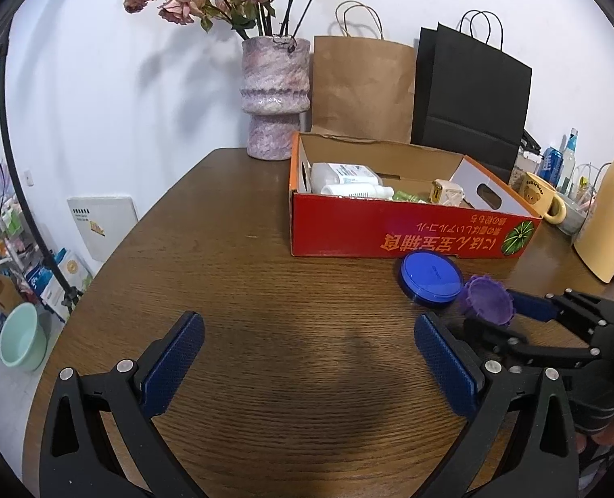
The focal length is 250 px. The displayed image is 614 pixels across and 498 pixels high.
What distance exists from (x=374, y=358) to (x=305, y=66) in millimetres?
443

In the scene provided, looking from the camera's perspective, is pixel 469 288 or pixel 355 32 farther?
pixel 355 32

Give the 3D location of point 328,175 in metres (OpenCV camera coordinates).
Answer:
(0.026, -0.091, 0.296)

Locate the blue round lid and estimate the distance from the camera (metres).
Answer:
(430, 277), 0.206 metres

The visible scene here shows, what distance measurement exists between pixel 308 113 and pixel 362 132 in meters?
0.124

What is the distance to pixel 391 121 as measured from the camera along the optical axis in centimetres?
41.3

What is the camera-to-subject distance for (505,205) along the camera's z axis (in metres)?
0.283

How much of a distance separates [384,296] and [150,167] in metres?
0.678

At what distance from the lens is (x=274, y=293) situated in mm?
206

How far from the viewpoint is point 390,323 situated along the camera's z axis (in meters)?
0.187

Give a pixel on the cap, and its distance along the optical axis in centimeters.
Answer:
[487, 301], 16.3 centimeters

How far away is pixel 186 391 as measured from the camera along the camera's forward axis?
13.2 centimetres

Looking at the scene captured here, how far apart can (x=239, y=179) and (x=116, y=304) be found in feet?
0.892

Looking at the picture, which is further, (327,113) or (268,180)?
(327,113)

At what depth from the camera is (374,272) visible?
232 millimetres

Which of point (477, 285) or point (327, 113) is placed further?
point (327, 113)

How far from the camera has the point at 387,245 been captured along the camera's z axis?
0.233 meters

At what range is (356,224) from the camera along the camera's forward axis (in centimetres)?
21.5

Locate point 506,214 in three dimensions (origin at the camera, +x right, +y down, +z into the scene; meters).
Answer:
(0.220, -0.036, 0.208)
